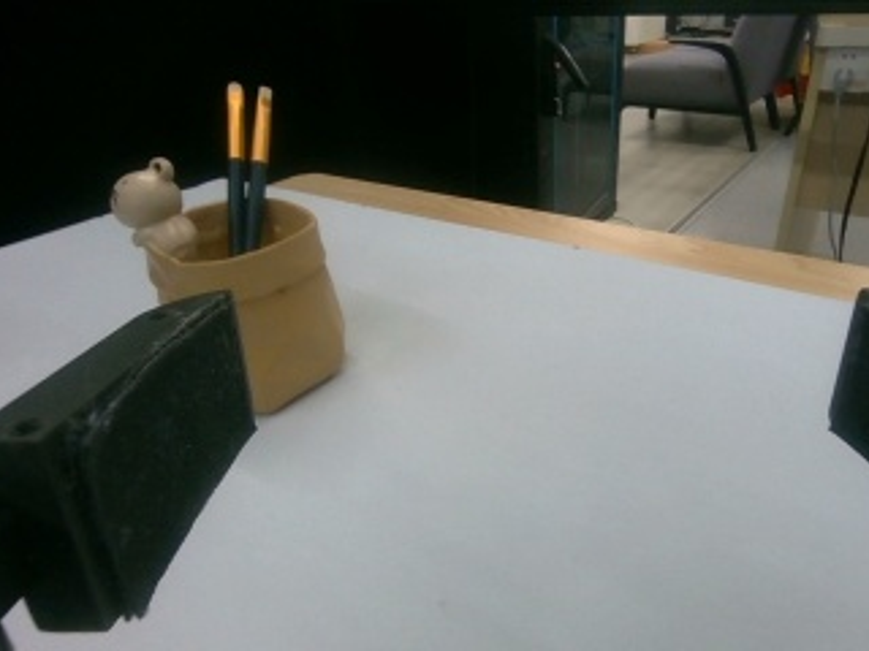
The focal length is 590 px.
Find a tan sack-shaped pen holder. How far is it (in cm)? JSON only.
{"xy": [278, 280], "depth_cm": 24.0}
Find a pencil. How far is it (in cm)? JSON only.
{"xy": [262, 131], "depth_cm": 28.2}
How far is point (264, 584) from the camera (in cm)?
19.0
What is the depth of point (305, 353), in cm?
26.3
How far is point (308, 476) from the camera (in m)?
0.23
